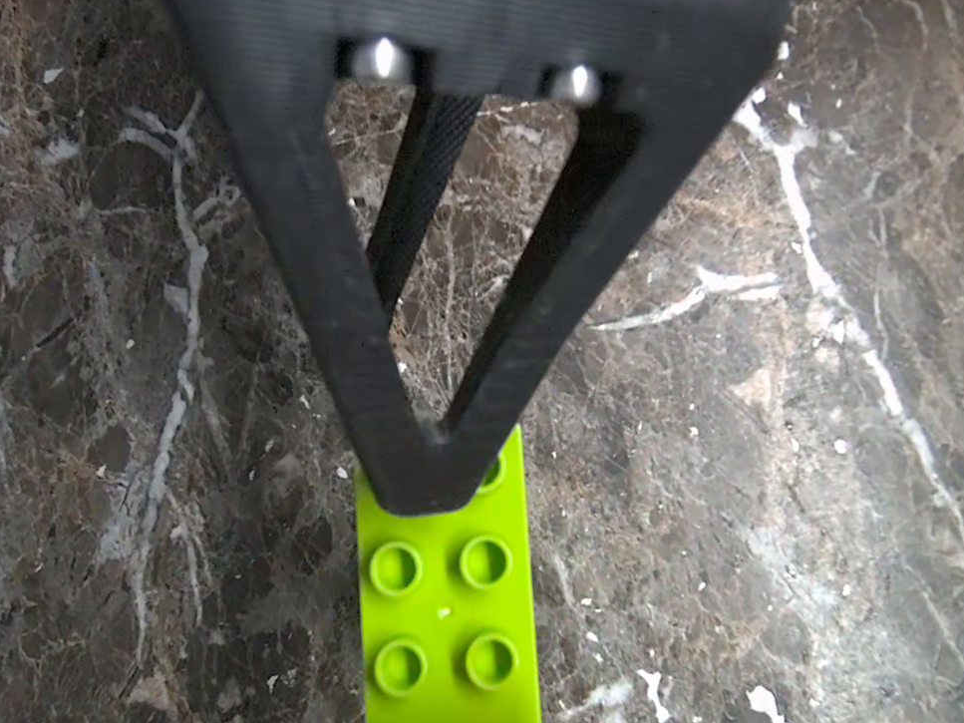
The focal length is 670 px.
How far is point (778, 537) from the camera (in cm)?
24.4
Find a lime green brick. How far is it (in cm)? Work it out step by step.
Location: (440, 566)
Opposite edges: (361, 618), (532, 606)
Size in pixels = √((532 - 361)² + (618 - 606)²) = 171 px
Real size ≈ 3.1 cm
Depth = focal length × real size / size in pixels = 670 × 3.1 / 171 = 12.1 cm
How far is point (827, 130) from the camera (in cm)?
25.8
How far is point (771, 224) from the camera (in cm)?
25.5
